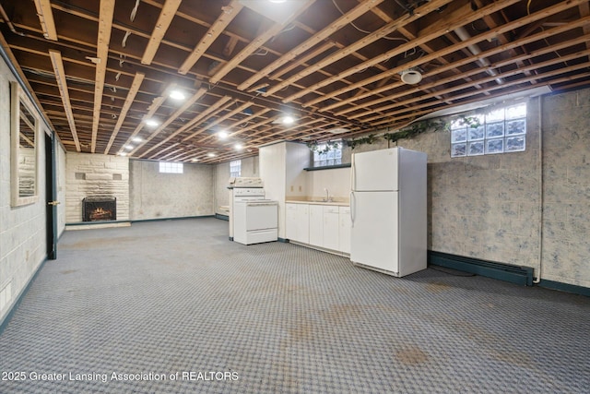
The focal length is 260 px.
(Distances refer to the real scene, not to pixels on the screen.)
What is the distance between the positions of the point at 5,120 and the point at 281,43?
8.51 ft

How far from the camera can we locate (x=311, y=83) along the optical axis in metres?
3.21

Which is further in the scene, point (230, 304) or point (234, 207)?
point (234, 207)

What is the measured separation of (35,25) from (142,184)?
29.0ft

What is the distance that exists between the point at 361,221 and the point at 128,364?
3258mm

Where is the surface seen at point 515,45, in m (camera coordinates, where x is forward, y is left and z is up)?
(2.21, -1.86, 1.28)

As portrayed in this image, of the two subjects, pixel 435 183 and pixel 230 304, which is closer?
pixel 230 304

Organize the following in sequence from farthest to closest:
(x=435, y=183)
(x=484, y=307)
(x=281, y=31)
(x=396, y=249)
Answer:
(x=435, y=183), (x=396, y=249), (x=484, y=307), (x=281, y=31)

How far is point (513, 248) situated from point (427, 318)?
6.85 feet

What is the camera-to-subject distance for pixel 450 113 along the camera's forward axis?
401cm

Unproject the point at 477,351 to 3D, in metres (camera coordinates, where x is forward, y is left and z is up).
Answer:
(1.97, -1.37, -1.16)

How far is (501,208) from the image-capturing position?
3.67 metres

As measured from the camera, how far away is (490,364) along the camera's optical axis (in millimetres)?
1814

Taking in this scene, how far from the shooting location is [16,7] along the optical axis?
1972mm

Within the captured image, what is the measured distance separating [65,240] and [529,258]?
29.6ft

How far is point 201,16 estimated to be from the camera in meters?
1.97

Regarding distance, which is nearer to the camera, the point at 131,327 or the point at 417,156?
the point at 131,327

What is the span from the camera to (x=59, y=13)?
6.88ft

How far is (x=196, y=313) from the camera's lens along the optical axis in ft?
8.34

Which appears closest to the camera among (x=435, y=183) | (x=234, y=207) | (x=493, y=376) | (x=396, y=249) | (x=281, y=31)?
(x=493, y=376)

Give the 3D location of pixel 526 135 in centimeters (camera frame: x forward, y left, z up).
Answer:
(345, -306, 81)

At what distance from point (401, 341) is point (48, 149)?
6398 millimetres

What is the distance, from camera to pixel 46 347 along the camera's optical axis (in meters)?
1.98
